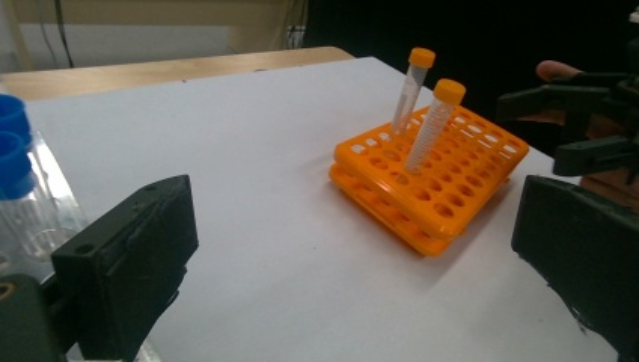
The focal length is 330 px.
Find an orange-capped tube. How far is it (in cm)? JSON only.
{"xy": [422, 56], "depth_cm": 28.8}
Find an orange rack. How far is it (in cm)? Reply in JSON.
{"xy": [427, 204], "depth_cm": 26.0}
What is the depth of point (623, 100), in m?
0.256
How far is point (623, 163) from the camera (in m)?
0.215
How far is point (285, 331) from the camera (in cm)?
20.7
